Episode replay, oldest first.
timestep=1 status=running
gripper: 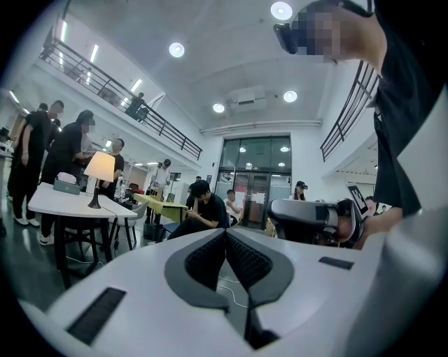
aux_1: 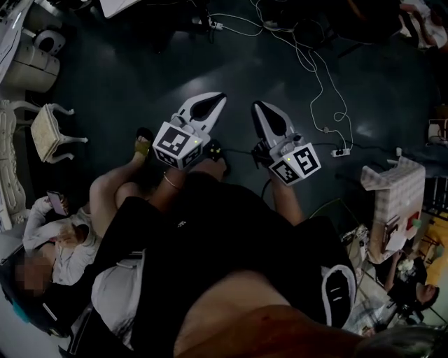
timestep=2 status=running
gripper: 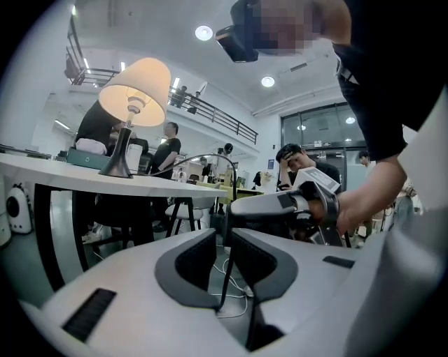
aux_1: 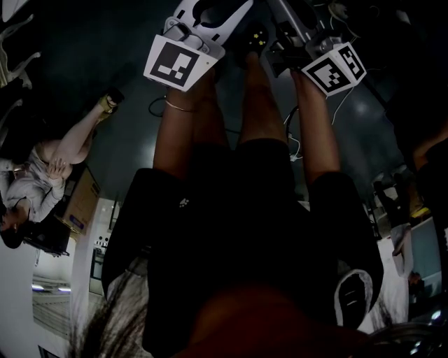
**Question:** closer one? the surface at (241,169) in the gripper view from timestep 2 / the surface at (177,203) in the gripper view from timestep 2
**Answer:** The surface at (177,203) in the gripper view from timestep 2.

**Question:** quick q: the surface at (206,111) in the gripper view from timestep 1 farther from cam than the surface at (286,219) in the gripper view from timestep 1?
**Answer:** Yes.

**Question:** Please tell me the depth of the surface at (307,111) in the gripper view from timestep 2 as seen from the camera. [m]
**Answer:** Its depth is about 3.37 m.

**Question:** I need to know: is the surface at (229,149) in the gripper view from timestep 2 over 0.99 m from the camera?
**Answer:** Yes.

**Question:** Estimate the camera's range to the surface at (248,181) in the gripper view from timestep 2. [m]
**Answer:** That's 5.18 m.

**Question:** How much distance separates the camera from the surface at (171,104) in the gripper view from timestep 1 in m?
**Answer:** It's 3.79 m away.

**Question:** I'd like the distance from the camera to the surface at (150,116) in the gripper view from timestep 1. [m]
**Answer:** Its depth is about 3.04 m.

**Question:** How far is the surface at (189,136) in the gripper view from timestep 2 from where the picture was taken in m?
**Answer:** Approximately 3.59 m.

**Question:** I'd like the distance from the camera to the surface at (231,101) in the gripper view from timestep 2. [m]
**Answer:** It's roughly 4.13 m from the lens.

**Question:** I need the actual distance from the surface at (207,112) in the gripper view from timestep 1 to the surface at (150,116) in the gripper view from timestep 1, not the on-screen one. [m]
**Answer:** That's roughly 2.93 m.

